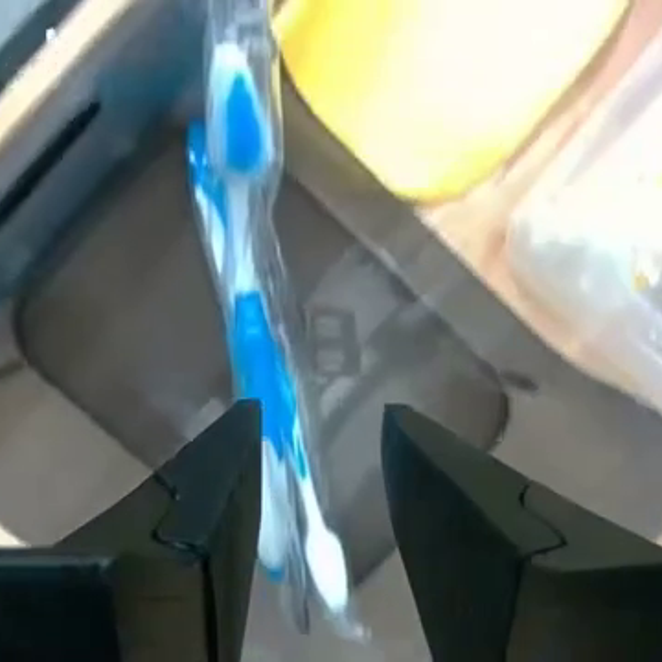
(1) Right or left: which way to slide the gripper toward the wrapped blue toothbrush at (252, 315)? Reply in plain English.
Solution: To bring the tool in line with the wrapped blue toothbrush at (252, 315), nudge it left.
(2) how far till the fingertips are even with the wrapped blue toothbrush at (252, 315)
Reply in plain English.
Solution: Ignoring sideways offset, the wrapped blue toothbrush at (252, 315) is ahead of the fingertips along the gripper's axis by 2.8 inches.
